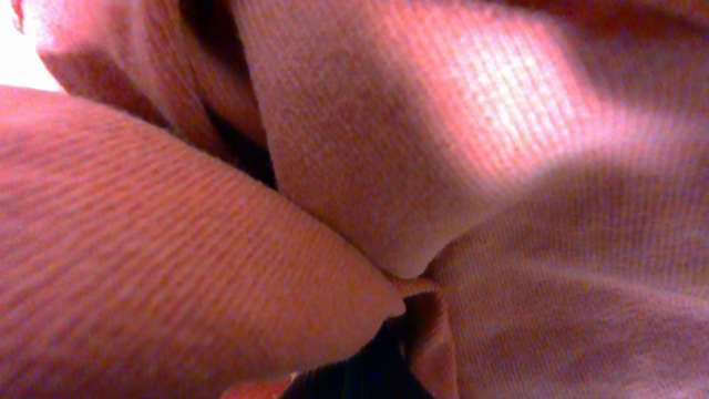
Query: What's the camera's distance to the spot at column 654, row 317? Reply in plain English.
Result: Close to 87 mm.
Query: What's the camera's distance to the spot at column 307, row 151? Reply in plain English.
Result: Close to 71 mm.
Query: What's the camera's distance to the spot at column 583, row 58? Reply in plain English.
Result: Close to 61 mm.
